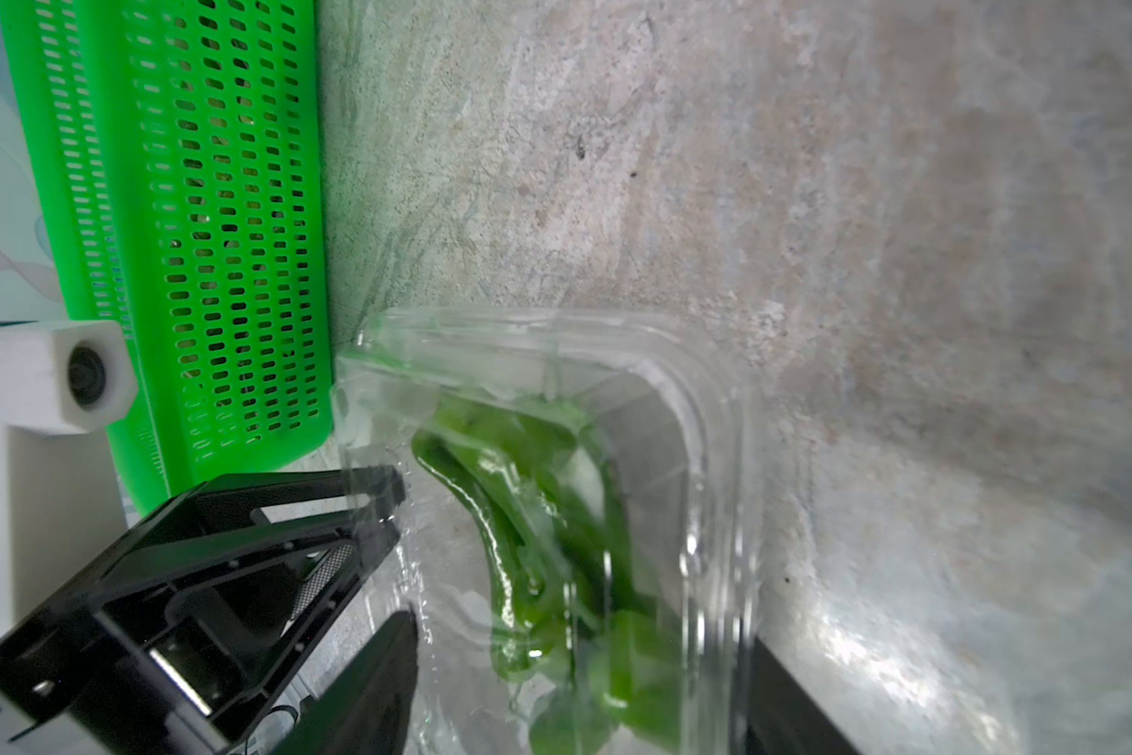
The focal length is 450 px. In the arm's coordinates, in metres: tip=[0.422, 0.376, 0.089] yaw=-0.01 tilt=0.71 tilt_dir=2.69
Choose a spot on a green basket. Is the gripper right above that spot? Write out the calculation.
Green basket: at (165, 79)
Going straight down, the gripper lands at: (704, 509)
Gap right in the image ≈ -0.204 m
Gap up in the image ≈ 0.146 m
Image right, in the arm's axes = (cos(yaw), sin(yaw)) = (cos(-0.01), sin(-0.01)) = (1.000, -0.010)
Image up, in the arm's axes = (-sin(yaw), cos(yaw)) = (0.010, 1.000)
Move = gap right × image right + gap up × image up = -0.204 × (1.000, -0.010) + 0.146 × (0.010, 1.000) = (-0.203, 0.148) m
Target = tip + move = (0.422, 0.376) + (-0.203, 0.148) = (0.219, 0.524) m
Length of the move = √((-0.203)² + 0.148²) = 0.251 m
Lined up (within 0.02 m)? 0.251 ≥ 0.02, so no
